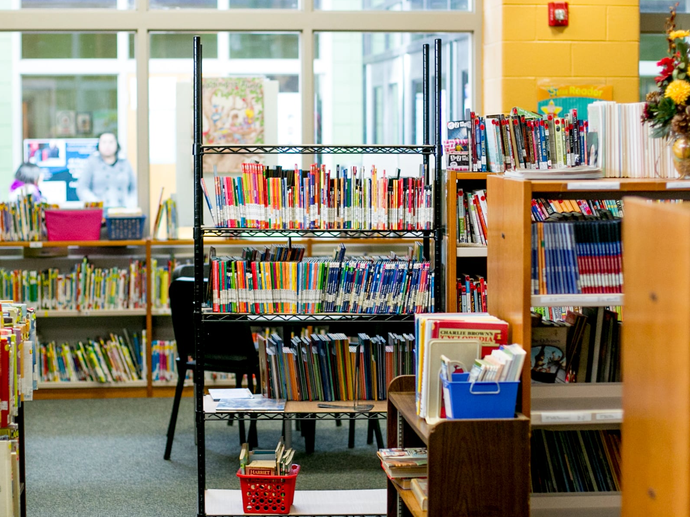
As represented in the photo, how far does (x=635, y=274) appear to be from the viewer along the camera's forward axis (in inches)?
95.9

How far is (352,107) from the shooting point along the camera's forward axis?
787 cm

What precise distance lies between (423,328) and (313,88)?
4543 mm

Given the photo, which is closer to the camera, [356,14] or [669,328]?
[669,328]

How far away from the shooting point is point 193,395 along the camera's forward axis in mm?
7321

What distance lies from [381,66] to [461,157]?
298 cm

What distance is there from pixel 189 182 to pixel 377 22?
1686 millimetres

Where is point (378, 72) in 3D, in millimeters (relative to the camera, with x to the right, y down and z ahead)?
(231, -1282, 7846)

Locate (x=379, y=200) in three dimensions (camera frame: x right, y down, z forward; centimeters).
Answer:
(14, -24, 468)

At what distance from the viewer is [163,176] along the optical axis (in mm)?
7810

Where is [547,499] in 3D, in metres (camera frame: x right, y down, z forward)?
(0.63, 0.75, 3.53)

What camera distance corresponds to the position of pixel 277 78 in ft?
25.5

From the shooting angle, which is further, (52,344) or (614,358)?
(52,344)

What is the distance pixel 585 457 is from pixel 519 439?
50cm

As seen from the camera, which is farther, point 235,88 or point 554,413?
point 235,88

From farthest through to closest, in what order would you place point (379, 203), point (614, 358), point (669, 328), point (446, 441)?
point (379, 203)
point (614, 358)
point (446, 441)
point (669, 328)

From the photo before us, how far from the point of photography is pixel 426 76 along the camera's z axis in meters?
4.67

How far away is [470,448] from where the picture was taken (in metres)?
3.21

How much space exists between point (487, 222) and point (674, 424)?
6.79 ft

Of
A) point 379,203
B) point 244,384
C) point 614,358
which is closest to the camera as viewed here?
point 614,358

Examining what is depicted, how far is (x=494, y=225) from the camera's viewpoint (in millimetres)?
3642

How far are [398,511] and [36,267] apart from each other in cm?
439

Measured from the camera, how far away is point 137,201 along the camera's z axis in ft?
25.5
